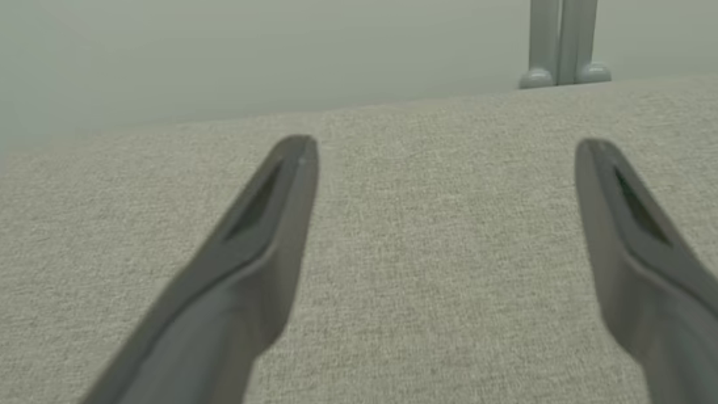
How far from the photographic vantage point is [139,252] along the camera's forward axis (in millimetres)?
310

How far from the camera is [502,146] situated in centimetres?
34.7

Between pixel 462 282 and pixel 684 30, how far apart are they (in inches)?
22.54

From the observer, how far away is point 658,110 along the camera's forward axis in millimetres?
363

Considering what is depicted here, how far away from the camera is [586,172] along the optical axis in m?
0.10

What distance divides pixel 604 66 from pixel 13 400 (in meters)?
0.65

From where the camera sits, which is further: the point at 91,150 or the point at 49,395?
the point at 91,150

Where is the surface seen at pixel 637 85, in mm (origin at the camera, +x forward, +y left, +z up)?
(395, -181, 75)

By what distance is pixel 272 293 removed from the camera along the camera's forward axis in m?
0.08

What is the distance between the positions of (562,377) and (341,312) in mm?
86

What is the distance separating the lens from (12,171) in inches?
15.76

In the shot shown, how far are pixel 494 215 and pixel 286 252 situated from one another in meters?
0.22

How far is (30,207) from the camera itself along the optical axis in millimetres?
356

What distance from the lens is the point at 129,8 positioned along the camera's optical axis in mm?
667

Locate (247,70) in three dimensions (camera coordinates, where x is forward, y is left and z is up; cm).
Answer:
(70.8, 12.1, 14.6)

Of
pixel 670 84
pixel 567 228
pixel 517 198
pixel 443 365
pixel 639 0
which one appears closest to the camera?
pixel 443 365

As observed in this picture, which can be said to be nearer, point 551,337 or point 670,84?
point 551,337

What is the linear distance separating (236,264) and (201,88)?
67.6 centimetres

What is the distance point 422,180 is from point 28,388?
0.611ft

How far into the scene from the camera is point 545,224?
0.28 meters

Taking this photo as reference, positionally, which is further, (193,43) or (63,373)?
(193,43)

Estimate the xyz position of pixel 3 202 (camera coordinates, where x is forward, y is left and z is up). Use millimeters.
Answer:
(367, 190, 1)

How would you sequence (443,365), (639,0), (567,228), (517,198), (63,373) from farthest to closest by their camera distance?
(639,0) > (517,198) > (567,228) > (63,373) > (443,365)
